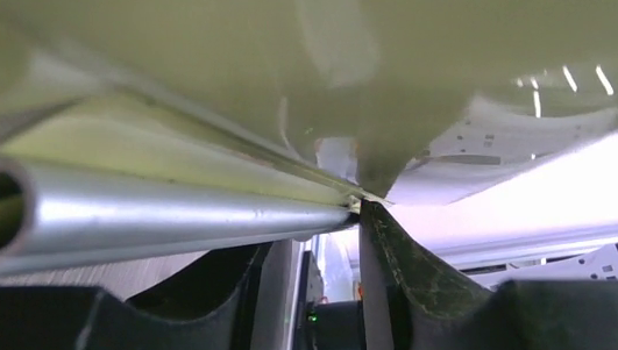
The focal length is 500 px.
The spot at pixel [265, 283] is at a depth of 98mm.
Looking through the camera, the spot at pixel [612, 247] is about 476mm away.
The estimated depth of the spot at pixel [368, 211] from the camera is 129mm.
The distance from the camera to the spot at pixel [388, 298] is 80mm.
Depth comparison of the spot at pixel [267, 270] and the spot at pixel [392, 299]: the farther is the spot at pixel [267, 270].
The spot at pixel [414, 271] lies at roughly 88mm from the camera.
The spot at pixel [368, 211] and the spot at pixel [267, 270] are 40mm apart.
